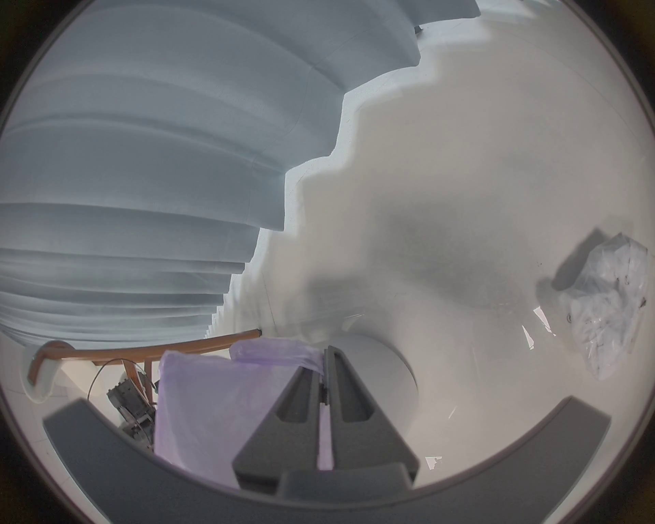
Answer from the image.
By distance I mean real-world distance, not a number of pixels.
pixel (253, 126) → pixel (425, 172) length: 25.5cm
pixel (451, 300) range from camera: 17.0cm
measured depth of pixel (253, 126): 21.8cm
camera-nearest of pixel (434, 164) and pixel (267, 297): pixel (434, 164)
how much farther pixel (201, 207) is than pixel (425, 172): 6.5cm
pixel (292, 196) depth from viewpoint: 37.4cm
